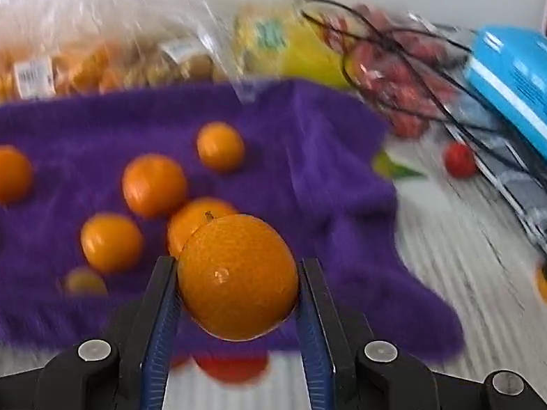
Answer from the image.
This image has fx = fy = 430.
Q: Measured side to side, is the large orange at 238,279 larger than 2 cm?
A: Yes
Q: Estimate depth: the large orange at 238,279. Use a full sentence.
A: The large orange at 238,279 is at a depth of 10.1 cm.
Q: Q: distance between the purple towel at 308,179 and the large orange at 238,279? Use a full sentence.
A: Between the purple towel at 308,179 and the large orange at 238,279, the distance is 17.7 cm.
Q: I want to know how far the red fruit at 459,160 is from the camera. Use a full sentence.
A: The distance between the lens and the red fruit at 459,160 is 28.6 cm.
Q: hey which is further back, the purple towel or the tangerine at 111,239
Use a full sentence.
A: Depth comparison of the purple towel and the tangerine at 111,239: the farther is the purple towel.
